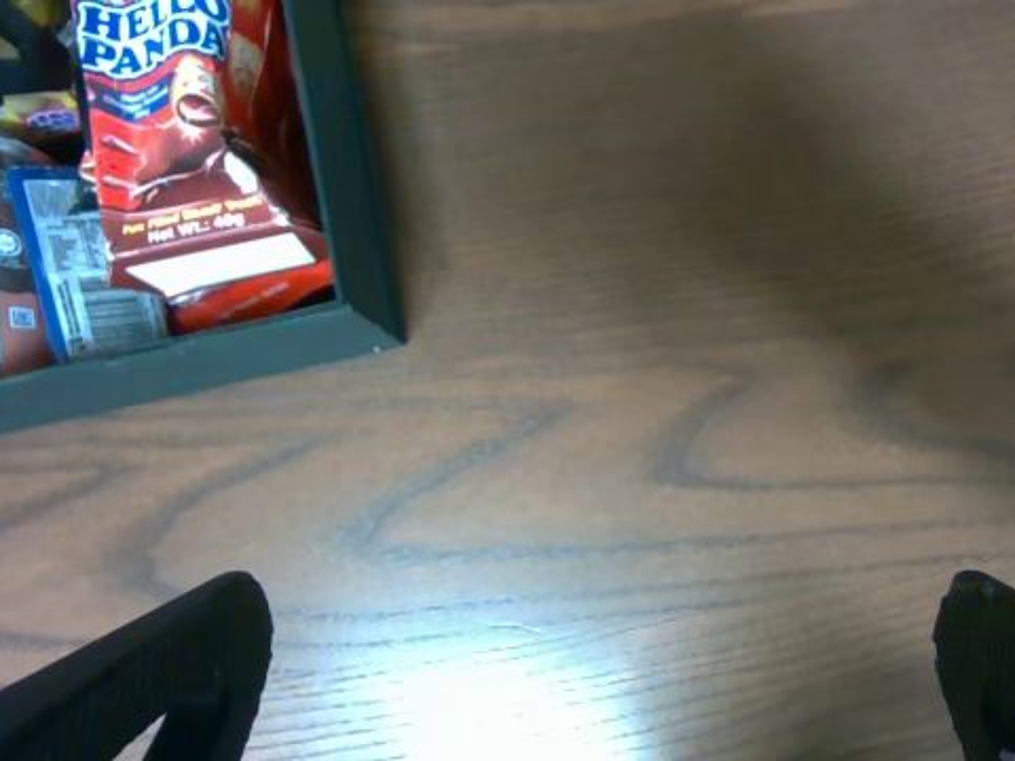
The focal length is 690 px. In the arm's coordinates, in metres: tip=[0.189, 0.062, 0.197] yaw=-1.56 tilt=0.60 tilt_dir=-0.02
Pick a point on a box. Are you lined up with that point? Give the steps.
Box: at (345, 328)
Going straight down, the gripper lands at: (590, 539)
Gap right in the picture: about -0.093 m
Gap up in the picture: about 0.080 m
Picture right, in the arm's axes = (cos(yaw), sin(yaw)) = (cos(-1.56), sin(-1.56)) = (0.011, -1.000)
Picture up, in the arm's axes = (-sin(yaw), cos(yaw)) = (1.000, 0.011)
Move = gap right * picture right + gap up * picture up = -0.093 * (0.011, -1.000) + 0.080 * (1.000, 0.011) = (0.079, 0.094) m
Target = tip + move = (0.189, 0.062) + (0.079, 0.094) = (0.268, 0.156) m
Distance to move = sqrt(0.079^2 + 0.094^2) = 0.123 m
Lined up (within 0.02 m)? 0.123 >= 0.02, so no
